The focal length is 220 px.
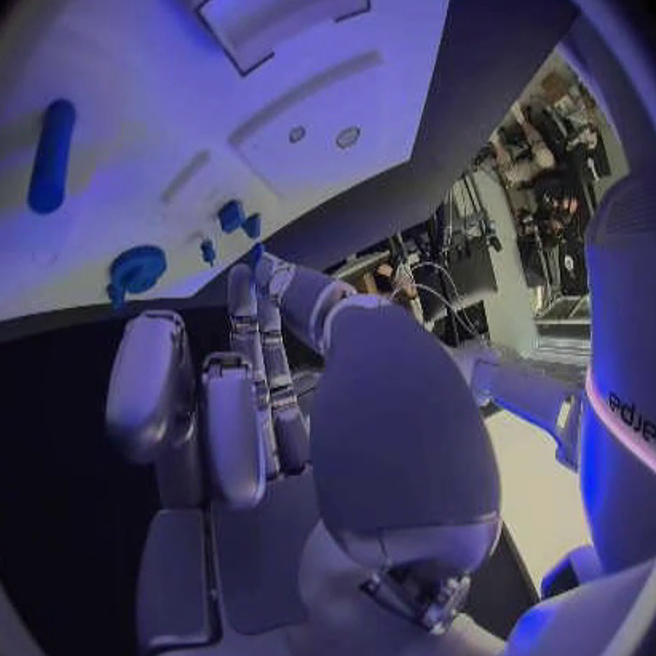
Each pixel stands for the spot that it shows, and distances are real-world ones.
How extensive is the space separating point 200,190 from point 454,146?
0.32 meters

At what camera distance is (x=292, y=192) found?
21.8 cm

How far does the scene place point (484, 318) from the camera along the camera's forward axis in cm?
253.6

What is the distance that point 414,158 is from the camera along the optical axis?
9.89 inches

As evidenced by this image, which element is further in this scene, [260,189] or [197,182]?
[260,189]

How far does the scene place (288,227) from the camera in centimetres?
30.4

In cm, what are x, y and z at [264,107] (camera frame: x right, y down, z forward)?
(-3.9, -11.4, 10.9)

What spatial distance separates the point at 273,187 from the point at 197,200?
7.4 cm

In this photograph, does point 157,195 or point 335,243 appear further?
point 335,243

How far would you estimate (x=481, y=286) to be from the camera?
53.79 inches

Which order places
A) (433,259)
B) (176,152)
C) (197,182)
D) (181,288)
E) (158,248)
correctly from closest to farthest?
(176,152), (197,182), (158,248), (181,288), (433,259)

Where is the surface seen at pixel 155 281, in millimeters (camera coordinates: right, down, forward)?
(-188, -44, 190)

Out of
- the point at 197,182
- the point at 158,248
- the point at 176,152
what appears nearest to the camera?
the point at 176,152

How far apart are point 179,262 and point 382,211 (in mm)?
364

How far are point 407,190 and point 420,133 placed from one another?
15.9cm

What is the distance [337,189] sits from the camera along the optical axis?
25.8 cm

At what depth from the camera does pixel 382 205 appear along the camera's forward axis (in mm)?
377

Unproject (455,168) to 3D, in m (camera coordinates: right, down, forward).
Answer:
(0.232, -0.235, 0.316)

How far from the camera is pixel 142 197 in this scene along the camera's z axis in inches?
4.42

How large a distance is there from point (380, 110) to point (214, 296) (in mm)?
425

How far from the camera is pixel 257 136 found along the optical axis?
0.13 metres

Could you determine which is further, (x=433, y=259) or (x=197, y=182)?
(x=433, y=259)

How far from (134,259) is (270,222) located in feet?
0.53
